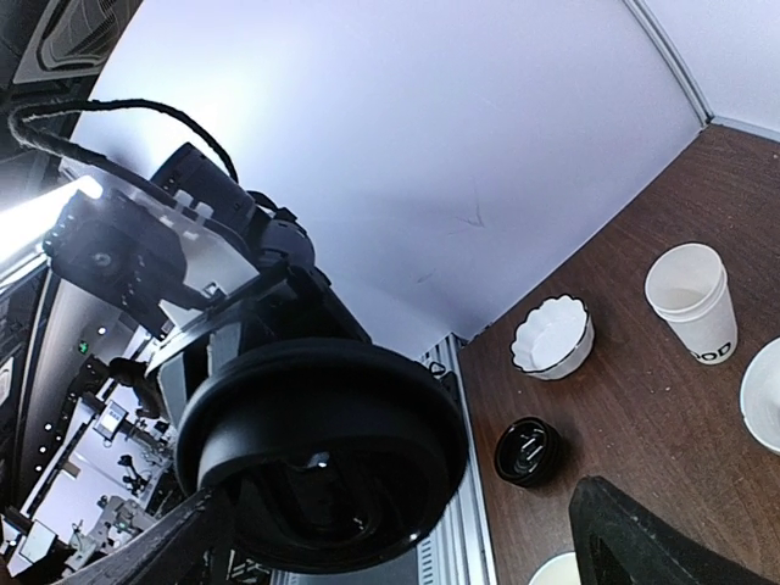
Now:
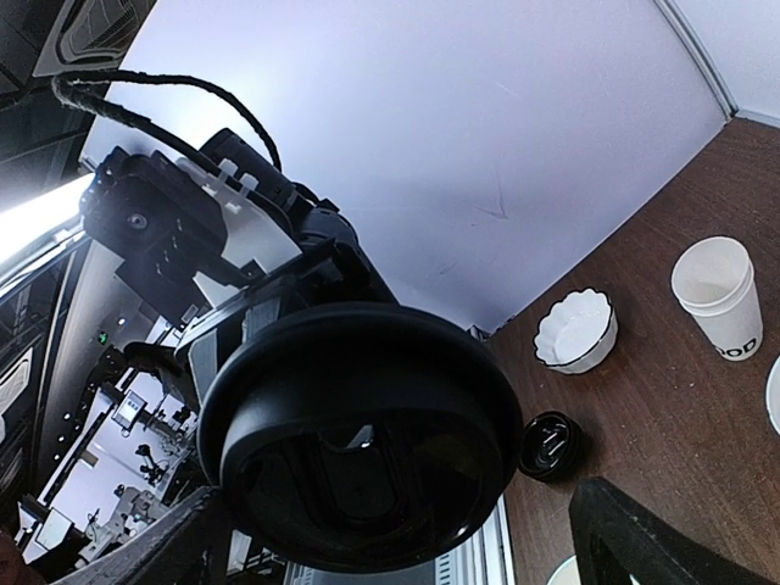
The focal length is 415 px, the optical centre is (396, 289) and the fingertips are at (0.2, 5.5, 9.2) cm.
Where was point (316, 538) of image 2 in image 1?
[288, 546]
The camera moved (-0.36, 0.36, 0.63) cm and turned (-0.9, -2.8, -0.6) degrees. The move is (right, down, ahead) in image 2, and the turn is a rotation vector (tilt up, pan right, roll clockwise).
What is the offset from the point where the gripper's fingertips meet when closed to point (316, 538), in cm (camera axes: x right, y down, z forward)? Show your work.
Match in image 1: (288, 546)
Lens distortion: too large to triangulate
Depth ~ 9.3 cm
Right of the camera ~ -2.1 cm
Down from the camera ~ 6.5 cm
From the fingertips = (right, down, depth) - fingertips = (-2.1, 6.5, 9.3) - (0.2, 5.5, 9.2) = (-2.3, 1.0, 0.1) cm
Is that point where the fingertips would close? maybe
